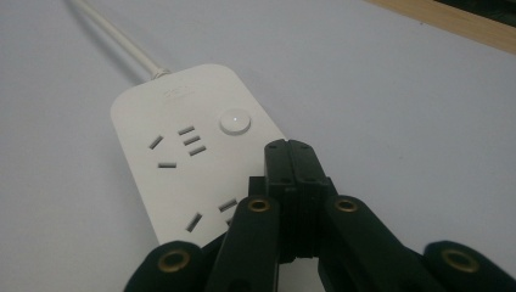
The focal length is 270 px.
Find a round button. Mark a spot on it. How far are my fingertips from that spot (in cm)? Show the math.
Where the fingertips would meet: pixel (278, 161), depth ≈ 11.2 cm
Round button: pixel (235, 121), depth ≈ 12.5 cm
Ahead = object depth − fingertip depth = 12.5 − 11.2 = 1.3 cm
Right of the fingertips ≈ -1.9 cm
Down from the fingertips ≈ -1.8 cm
Straight-line distance = √(ahead² + right² + down²) = √(1.3² + (-1.9)² + (-1.8)²) = 2.9 cm
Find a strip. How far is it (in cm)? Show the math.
Pixel: (177, 151)
Edge pixels: (134, 180), (274, 125)
Apparent size = √((274 − 134)² + (180 − 125)²) = 150 px
True size ≈ 6.6 cm
Distance = focal length × true size / apparent size = 270 × 6.6 / 150 = 11.9 cm
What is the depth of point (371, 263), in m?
0.05
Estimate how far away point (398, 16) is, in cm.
24.7
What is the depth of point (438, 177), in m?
0.15
